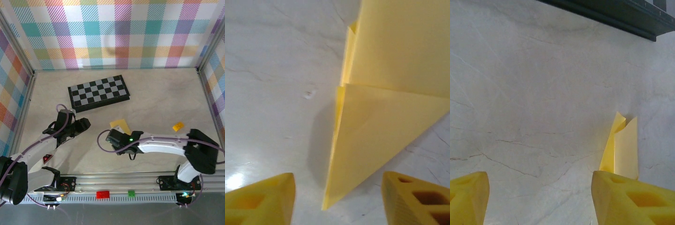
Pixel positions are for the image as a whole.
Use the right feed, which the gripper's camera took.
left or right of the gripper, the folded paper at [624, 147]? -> right
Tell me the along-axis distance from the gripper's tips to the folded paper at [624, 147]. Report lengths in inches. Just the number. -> 5.7
